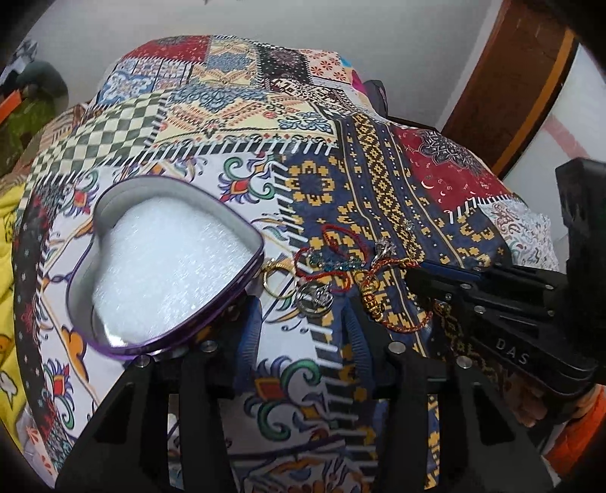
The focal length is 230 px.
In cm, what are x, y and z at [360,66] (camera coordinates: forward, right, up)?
(117.6, 37.6, 117.8)

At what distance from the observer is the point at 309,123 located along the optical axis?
0.197 meters

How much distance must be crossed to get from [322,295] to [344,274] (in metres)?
0.021

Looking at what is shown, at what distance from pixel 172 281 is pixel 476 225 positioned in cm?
22.9

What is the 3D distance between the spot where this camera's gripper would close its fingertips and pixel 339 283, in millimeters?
26

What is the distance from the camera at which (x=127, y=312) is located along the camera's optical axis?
0.251ft

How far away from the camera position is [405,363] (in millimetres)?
65

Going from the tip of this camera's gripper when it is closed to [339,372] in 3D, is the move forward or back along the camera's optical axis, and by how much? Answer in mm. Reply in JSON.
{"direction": "back", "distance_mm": 25}

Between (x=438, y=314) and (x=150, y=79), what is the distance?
0.638 meters

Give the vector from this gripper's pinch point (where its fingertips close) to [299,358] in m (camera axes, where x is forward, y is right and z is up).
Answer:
(-0.023, -0.002, -0.022)

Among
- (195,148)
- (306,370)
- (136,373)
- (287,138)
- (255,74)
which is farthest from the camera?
(255,74)

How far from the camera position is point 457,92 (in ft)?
4.455

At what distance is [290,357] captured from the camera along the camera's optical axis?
10.7 centimetres

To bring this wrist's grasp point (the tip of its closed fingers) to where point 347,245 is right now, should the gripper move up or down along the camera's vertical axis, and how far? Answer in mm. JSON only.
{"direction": "up", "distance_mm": 34}

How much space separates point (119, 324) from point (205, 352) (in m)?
0.044

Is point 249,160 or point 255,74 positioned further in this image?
point 255,74

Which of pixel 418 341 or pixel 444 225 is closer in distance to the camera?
pixel 418 341

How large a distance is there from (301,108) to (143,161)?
6.86 inches

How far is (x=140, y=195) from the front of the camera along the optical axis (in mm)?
113

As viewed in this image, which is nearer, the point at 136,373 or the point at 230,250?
the point at 136,373

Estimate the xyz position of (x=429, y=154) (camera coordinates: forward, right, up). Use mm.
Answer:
(246, 157, 112)

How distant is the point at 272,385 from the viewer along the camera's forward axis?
0.314 feet

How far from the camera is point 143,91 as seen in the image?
32.2 cm

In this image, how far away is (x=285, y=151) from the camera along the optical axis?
182 millimetres

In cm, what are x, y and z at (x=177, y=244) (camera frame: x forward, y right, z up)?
(10.3, -6.2, 0.0)

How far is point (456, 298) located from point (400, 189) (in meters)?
0.136

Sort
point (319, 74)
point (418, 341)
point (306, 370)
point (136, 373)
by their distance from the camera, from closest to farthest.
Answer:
1. point (136, 373)
2. point (306, 370)
3. point (418, 341)
4. point (319, 74)
